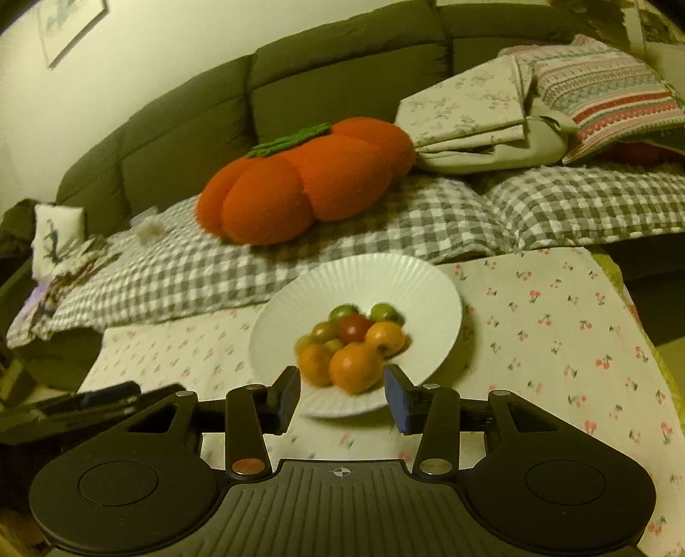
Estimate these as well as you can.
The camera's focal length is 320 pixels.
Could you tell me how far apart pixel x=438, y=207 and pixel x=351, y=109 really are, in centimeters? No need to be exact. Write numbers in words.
Fifty centimetres.
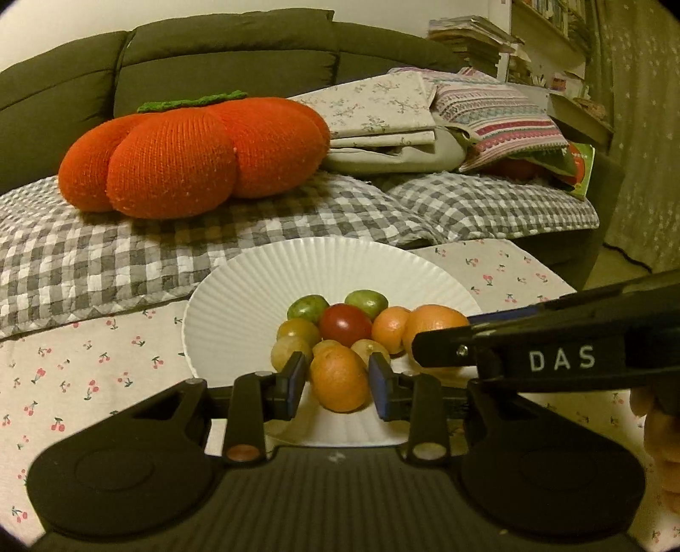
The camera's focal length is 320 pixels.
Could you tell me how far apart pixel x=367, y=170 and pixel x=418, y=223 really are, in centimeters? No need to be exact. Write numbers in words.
Twenty centimetres.
